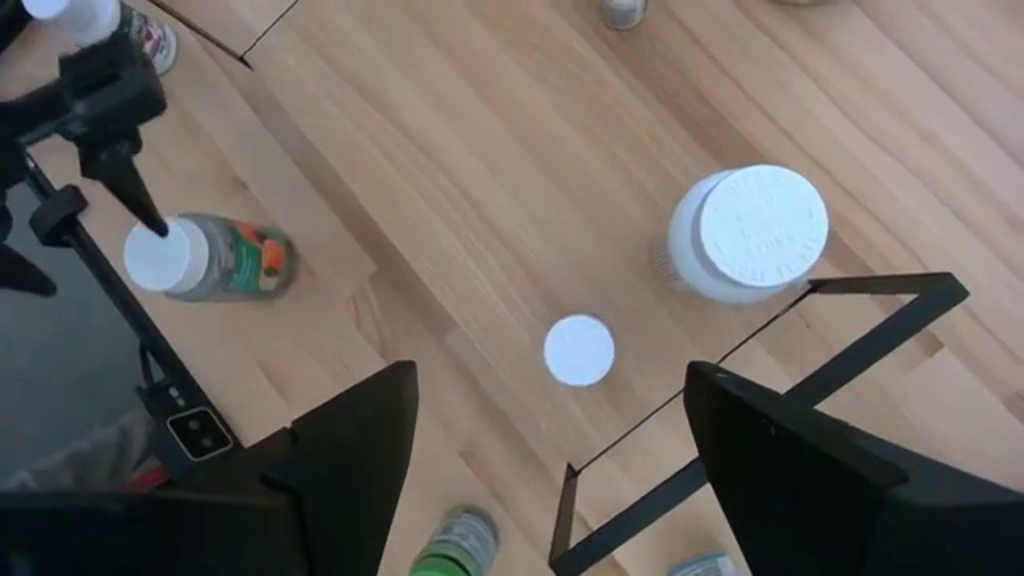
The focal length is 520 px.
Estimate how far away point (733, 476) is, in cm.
8.8
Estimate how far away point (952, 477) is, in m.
0.06
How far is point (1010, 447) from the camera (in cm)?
35.4
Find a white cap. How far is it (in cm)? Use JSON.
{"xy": [165, 261], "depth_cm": 33.5}
